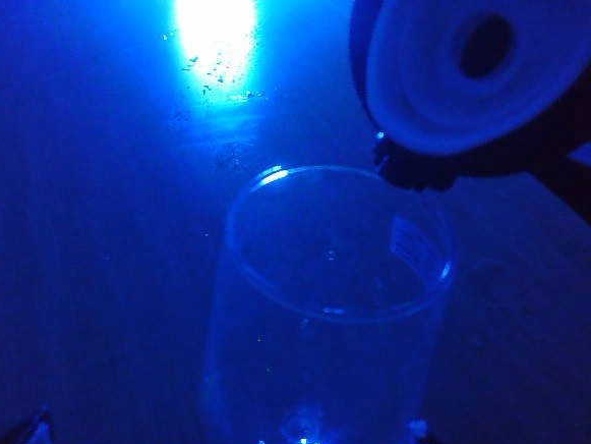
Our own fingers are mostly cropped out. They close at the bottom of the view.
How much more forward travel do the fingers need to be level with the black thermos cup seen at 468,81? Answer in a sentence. The gripper's remaining advance to be level with the black thermos cup seen at 468,81 is 1.1 in.
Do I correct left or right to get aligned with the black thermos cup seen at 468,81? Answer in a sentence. To center on the black thermos cup seen at 468,81, the arm must translate right.
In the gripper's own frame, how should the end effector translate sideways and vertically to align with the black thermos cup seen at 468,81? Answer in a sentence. To center the black thermos cup seen at 468,81 on the tool axis, the gripper moves 1.8 in right and 2.5 in up.
